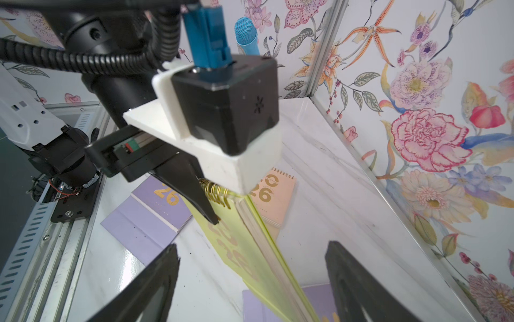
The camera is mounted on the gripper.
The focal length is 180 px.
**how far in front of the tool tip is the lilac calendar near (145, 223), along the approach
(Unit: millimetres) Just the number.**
225

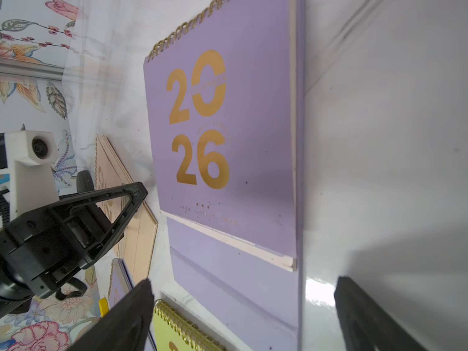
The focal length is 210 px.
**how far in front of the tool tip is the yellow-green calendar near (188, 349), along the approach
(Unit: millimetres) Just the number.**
46

